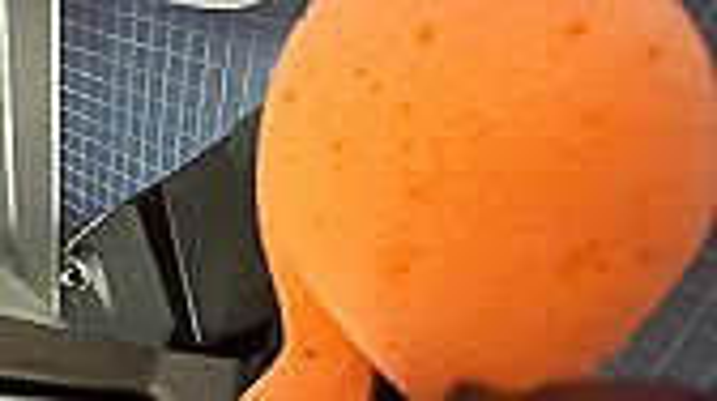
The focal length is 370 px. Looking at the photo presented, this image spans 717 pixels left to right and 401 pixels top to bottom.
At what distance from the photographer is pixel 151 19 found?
759mm

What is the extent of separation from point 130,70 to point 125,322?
0.56 metres

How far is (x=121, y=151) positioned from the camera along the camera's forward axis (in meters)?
0.88

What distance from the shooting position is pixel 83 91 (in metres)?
0.89

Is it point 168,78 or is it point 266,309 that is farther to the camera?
point 168,78

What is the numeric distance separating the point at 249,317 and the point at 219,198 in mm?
158

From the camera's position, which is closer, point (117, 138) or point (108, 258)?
point (108, 258)

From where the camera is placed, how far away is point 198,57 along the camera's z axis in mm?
731

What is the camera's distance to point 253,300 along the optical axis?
1.520 ft

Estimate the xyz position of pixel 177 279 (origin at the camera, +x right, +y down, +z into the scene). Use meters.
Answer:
(-0.236, 0.104, 0.514)

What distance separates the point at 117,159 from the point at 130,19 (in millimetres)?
320

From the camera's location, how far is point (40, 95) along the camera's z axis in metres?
0.92

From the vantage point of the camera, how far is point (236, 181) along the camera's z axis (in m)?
0.47

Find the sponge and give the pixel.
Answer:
[480,185]

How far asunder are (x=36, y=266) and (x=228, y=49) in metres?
0.86

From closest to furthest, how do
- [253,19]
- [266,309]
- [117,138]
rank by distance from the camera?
[266,309], [253,19], [117,138]

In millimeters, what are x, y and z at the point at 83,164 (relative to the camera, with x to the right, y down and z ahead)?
(-678, -102, 948)

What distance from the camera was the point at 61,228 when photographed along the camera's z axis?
1.05 meters
